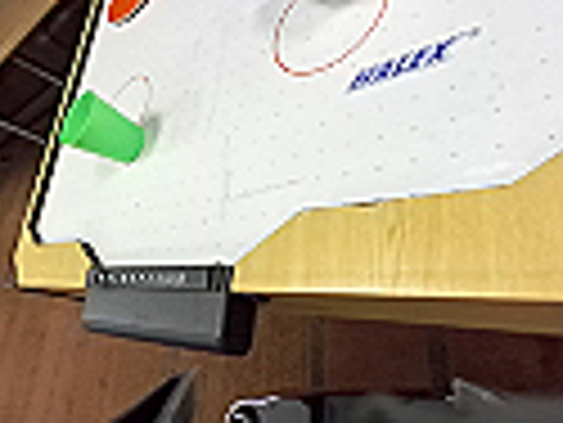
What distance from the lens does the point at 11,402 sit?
2268mm

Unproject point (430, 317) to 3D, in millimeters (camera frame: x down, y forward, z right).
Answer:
(71, 277, 99)

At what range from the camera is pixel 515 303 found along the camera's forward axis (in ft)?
0.695

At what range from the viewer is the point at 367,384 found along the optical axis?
102.9 centimetres

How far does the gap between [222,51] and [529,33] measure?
0.316 meters

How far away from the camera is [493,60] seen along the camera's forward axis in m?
0.267

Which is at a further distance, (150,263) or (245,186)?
(150,263)

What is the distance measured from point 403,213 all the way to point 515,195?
62 millimetres

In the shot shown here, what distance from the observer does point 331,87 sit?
347mm

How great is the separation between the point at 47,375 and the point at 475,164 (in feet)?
8.041

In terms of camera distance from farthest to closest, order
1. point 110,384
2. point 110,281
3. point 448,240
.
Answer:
1. point 110,384
2. point 110,281
3. point 448,240

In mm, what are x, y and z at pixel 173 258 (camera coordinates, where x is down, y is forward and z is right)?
(48, 406, -109)

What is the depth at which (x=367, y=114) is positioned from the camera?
315 millimetres

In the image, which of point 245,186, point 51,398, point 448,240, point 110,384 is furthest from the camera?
point 51,398

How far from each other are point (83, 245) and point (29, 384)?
222.1cm

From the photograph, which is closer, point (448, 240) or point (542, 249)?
point (542, 249)

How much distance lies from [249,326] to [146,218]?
190 millimetres

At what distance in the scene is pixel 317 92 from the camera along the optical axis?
1.167 ft

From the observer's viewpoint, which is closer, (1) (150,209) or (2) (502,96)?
(2) (502,96)

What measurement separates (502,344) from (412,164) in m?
0.761

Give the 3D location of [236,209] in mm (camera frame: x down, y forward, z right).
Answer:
(-2, 371, -41)

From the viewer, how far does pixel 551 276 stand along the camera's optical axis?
0.201 meters

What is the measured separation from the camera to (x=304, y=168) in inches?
13.25
